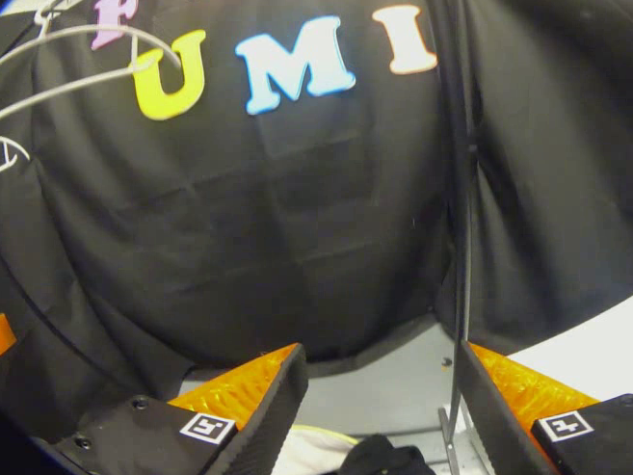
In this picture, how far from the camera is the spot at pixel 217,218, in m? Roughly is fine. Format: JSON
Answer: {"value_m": 0.95}
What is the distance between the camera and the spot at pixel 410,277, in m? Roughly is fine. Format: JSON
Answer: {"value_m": 1.08}
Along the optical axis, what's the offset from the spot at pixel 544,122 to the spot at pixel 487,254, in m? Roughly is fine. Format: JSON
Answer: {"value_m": 0.36}
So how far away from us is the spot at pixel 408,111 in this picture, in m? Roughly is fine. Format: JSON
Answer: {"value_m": 0.82}
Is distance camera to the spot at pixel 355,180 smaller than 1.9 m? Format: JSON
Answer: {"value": true}
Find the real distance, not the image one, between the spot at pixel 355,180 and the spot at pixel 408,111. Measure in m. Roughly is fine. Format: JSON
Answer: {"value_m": 0.29}
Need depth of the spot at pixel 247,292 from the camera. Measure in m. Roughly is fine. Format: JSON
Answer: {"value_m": 1.03}
